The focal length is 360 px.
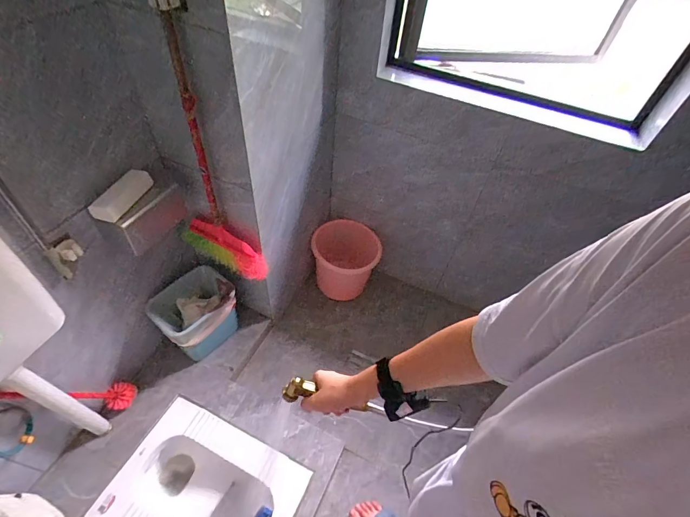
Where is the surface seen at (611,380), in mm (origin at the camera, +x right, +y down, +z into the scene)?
(168, 77, 228)

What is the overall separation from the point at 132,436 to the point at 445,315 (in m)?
1.35

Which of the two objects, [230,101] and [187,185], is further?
[187,185]

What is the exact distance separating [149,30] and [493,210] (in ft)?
3.97

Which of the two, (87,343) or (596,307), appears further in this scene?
(87,343)

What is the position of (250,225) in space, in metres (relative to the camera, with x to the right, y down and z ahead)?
(-0.300, -0.104, 1.152)

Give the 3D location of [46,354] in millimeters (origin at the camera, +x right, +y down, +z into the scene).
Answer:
(-844, 271, 1026)

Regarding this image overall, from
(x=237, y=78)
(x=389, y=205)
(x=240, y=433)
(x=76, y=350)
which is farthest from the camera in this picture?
(x=389, y=205)

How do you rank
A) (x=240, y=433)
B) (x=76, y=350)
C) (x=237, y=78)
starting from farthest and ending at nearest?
(x=240, y=433)
(x=76, y=350)
(x=237, y=78)

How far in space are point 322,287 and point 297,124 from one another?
773mm

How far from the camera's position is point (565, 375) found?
26.7 cm

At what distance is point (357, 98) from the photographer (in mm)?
1229

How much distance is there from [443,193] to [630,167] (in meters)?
0.58

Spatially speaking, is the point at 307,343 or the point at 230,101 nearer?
the point at 230,101

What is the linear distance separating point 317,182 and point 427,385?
3.510 ft

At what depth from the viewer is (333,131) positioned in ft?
4.34

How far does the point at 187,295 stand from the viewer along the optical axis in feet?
4.45

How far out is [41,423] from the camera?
1.05 meters

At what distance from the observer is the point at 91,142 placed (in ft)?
2.94

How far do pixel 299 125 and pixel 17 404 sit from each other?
3.648ft

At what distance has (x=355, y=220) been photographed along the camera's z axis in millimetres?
1664

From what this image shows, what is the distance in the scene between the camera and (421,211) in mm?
1536

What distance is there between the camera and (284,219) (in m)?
1.45
